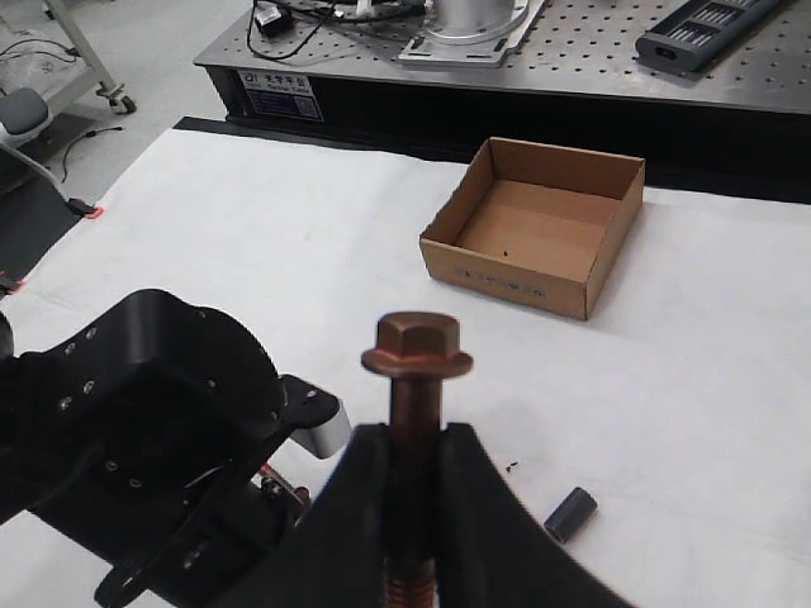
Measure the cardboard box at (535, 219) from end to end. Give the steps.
Physical size ≈ 15.5 cm
Opposite edges: (451, 197), (622, 242)
Apparent size = √((622 − 451)² + (242 − 197)²) = 177 px
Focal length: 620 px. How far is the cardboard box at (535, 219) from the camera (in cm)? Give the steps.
Distance from the camera = focal length × physical size ÷ apparent size = 620 × 15.5 ÷ 177 = 54.3 cm
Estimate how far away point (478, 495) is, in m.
0.088
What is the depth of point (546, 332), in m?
0.510
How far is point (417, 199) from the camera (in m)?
0.648
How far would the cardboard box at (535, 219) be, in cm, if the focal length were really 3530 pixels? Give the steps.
Distance from the camera = focal length × physical size ÷ apparent size = 3530 × 15.5 ÷ 177 = 309.1 cm
